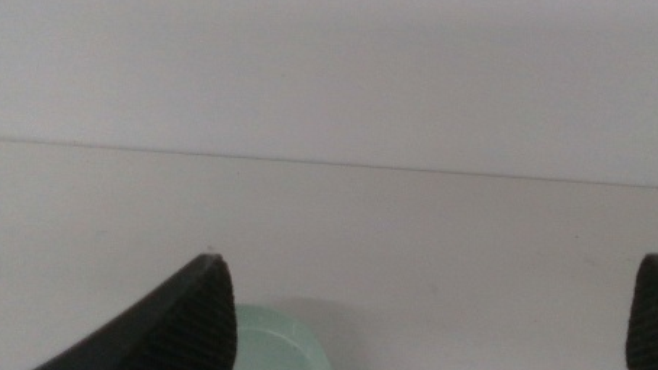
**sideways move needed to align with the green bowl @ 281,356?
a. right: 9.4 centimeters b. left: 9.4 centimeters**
b.

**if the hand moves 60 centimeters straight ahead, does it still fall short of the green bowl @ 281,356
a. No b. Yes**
a.

